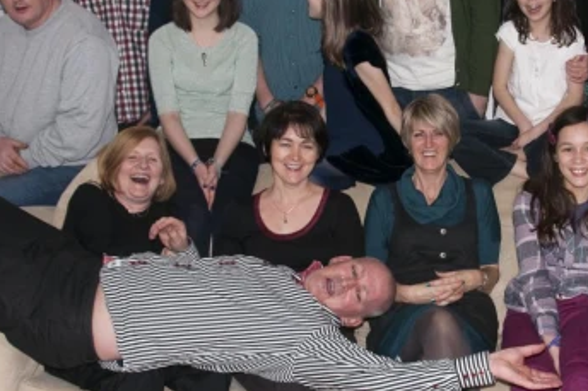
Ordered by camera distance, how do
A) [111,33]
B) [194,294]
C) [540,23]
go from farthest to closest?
[111,33] > [540,23] > [194,294]

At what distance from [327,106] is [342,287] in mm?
997

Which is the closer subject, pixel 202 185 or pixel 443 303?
pixel 443 303

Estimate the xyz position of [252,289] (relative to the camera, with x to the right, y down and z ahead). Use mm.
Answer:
(-106, 244, 2865)

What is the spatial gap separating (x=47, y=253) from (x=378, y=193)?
0.97 metres

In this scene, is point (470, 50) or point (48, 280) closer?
point (48, 280)

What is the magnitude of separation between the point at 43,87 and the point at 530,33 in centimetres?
174

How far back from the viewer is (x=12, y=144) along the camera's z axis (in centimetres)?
409

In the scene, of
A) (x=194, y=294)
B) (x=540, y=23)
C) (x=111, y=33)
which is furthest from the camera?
(x=111, y=33)

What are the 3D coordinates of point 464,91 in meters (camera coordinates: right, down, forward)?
(0.61, -0.38, 3.91)

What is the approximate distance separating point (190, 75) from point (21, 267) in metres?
1.13

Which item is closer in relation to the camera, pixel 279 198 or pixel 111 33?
pixel 279 198

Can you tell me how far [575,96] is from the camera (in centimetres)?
368

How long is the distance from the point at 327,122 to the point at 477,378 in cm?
145

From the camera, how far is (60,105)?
4023mm

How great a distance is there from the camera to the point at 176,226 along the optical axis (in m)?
3.38

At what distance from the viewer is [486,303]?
3154 mm

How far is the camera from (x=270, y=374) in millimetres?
2896

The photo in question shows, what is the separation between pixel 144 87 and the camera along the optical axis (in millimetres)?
4351

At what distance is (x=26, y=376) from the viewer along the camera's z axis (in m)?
3.26

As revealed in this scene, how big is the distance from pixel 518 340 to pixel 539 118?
3.29ft

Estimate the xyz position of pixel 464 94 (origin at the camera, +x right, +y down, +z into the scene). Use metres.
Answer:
(0.61, -0.36, 3.90)

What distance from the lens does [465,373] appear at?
2.53m
